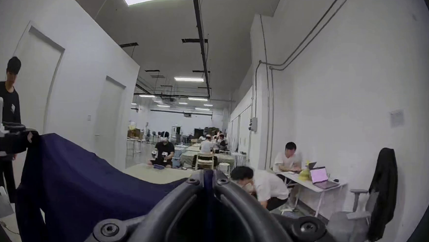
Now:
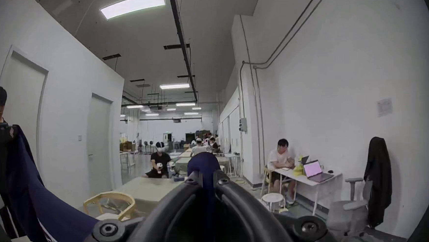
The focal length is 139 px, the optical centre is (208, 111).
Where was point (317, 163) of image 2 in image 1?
[324, 170]
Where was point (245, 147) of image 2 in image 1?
[253, 147]
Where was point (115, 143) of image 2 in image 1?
[123, 128]
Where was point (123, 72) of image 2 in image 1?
[139, 60]
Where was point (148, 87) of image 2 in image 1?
[162, 78]
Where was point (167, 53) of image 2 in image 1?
[184, 47]
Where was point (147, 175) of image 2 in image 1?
[152, 162]
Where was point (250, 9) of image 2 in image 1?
[270, 10]
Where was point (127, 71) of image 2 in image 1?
[143, 60]
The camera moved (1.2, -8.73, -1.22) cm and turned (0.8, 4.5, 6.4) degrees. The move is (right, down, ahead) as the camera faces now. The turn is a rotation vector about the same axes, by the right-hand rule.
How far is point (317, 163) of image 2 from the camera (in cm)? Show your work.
In image 1: (324, 170)
Lens distortion: too large to triangulate
Estimated depth ≈ 144.3 cm
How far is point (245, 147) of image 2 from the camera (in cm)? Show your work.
In image 1: (253, 147)
Lens distortion: small
Corrected for the turn = (253, 147) rotated by (-0.8, -4.5, -6.4) degrees = (245, 144)
Parallax in y = 144 - 147 = -3 px, too small to triangulate
Estimated depth ≈ 386.9 cm
